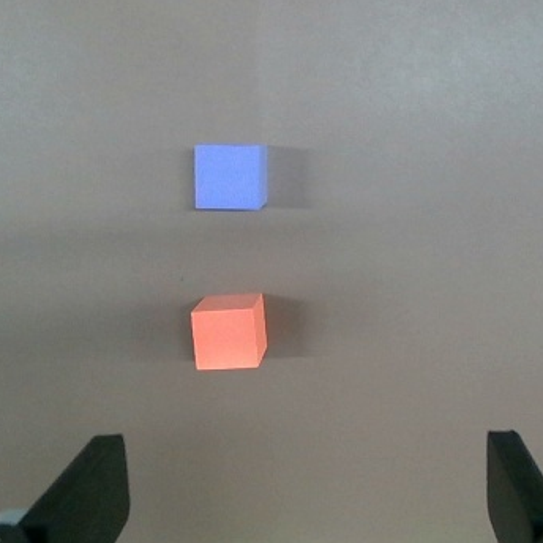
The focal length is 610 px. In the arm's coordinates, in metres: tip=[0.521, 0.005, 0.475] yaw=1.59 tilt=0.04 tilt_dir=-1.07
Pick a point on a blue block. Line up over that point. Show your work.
Blue block: pixel (229, 171)
Spot straight below the gripper: (351, 214)
Offset right in the picture ≈ -0.111 m
Offset up in the picture ≈ 0.051 m
Picture right, in the arm's axes = (cos(yaw), sin(yaw)) = (cos(1.59), sin(1.59)) = (-0.019, 1.000)
Picture up, in the arm's axes = (-sin(yaw), cos(yaw)) = (-1.000, -0.019)
Move = offset right · picture right + offset up · picture up = -0.111 · (-0.019, 1.000) + 0.051 · (-1.000, -0.019) = (-0.049, -0.112) m
Target = tip + move = (0.521, 0.005) + (-0.049, -0.112) = (0.472, -0.107) m
Distance to move = √((-0.049)² + (-0.112)²) = 0.122 m
Already lined up (within 0.02 m)? 0.122 ≥ 0.02, so no
